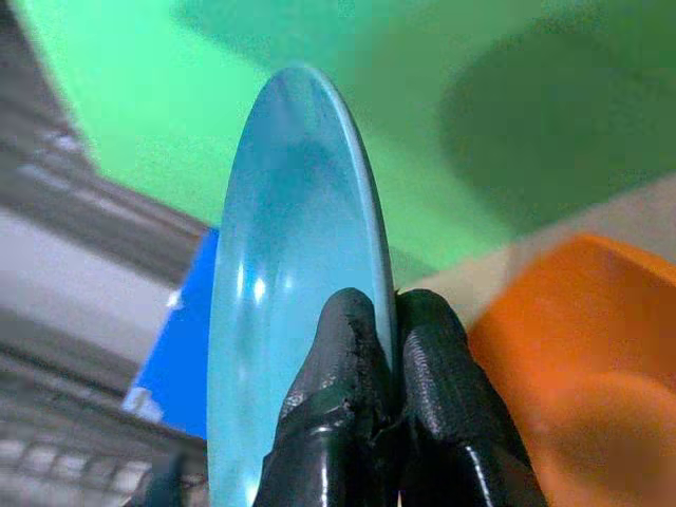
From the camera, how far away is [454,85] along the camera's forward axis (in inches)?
10.19

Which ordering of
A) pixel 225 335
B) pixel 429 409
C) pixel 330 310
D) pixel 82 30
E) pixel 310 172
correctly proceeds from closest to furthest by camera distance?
1. pixel 429 409
2. pixel 330 310
3. pixel 310 172
4. pixel 225 335
5. pixel 82 30

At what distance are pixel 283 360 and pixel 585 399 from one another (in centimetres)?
19.4

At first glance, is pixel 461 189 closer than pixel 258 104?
No

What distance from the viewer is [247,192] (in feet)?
0.709

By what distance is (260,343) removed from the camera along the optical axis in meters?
0.221

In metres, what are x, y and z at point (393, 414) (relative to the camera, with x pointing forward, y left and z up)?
(0.065, -0.008, -0.025)

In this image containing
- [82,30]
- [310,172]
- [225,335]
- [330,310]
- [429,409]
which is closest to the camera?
[429,409]

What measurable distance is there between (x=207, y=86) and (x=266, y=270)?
0.686 ft

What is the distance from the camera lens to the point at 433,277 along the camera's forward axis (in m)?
0.513

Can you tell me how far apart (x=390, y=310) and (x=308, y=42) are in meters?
0.243

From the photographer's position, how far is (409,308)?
0.080 m

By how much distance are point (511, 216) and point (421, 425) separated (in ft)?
1.085

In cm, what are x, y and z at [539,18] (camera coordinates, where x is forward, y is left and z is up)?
(20.4, -9.7, 11.2)

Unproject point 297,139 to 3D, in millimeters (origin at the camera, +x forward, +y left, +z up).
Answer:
(163, 16, 42)

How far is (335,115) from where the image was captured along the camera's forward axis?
4.03 inches

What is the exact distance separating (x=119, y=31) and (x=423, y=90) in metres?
0.244

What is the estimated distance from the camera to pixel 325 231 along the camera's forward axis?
0.523 ft

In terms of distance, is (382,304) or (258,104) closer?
(382,304)

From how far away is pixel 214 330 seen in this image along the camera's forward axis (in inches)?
9.69

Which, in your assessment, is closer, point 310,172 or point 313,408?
point 313,408

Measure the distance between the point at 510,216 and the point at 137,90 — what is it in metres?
0.355

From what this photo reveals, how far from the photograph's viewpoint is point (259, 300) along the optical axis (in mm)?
230
